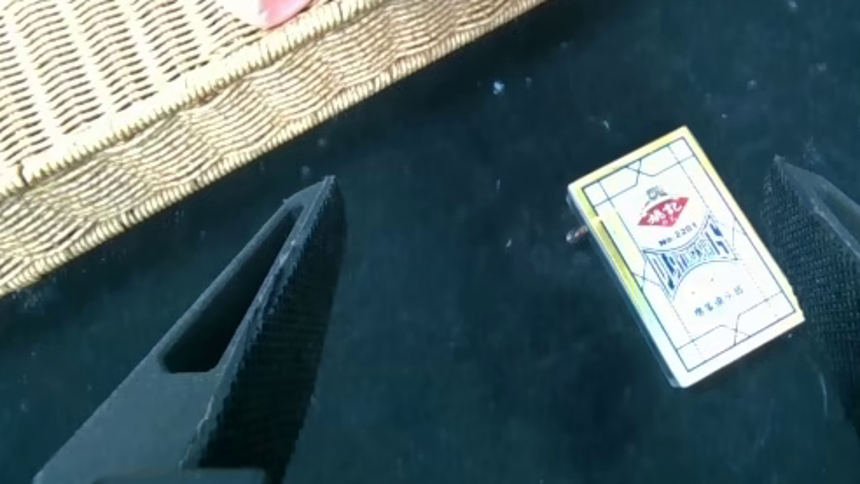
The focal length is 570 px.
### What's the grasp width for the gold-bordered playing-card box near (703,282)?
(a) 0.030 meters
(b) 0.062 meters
(b)

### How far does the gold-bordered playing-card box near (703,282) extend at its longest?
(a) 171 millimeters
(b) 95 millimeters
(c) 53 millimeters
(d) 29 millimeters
(b)

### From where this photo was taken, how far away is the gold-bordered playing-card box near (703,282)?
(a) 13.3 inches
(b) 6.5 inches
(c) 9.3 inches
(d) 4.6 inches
(c)

